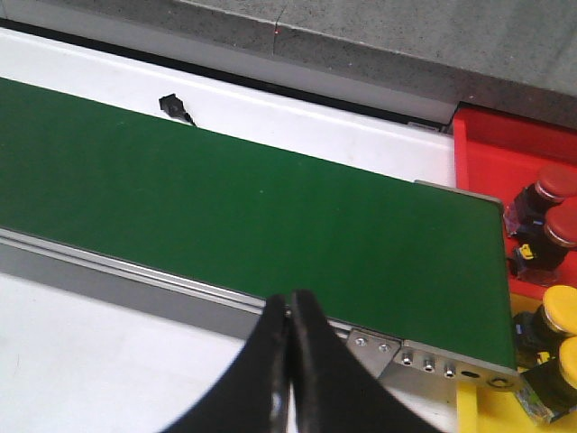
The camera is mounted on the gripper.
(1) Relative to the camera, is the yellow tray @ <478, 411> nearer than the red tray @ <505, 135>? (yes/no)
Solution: yes
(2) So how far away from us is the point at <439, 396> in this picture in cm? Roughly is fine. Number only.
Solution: 34
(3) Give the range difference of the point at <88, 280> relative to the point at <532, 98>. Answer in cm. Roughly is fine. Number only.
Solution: -14
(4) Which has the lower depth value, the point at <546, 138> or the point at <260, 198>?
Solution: point at <260, 198>
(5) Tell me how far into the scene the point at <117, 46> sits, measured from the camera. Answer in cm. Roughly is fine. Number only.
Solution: 57
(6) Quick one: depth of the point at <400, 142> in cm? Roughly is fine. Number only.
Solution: 53
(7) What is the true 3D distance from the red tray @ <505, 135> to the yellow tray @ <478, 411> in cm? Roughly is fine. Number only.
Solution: 32
